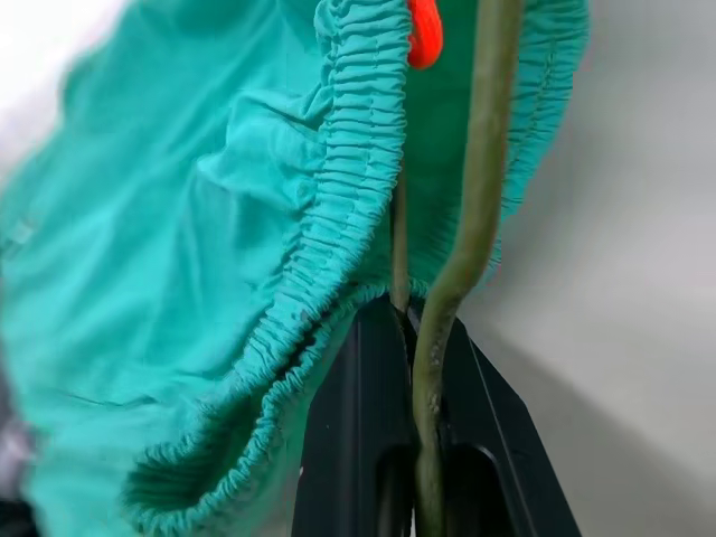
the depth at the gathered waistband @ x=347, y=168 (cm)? 8.1 centimeters
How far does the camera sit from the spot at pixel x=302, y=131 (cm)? 9.8 centimeters
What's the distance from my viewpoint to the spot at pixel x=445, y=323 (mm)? 62 millimeters
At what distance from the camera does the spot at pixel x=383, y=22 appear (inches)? 3.0 inches
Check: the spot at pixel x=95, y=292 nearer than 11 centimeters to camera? Nope
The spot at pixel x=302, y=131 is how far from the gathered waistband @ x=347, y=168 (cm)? 2.3 centimeters
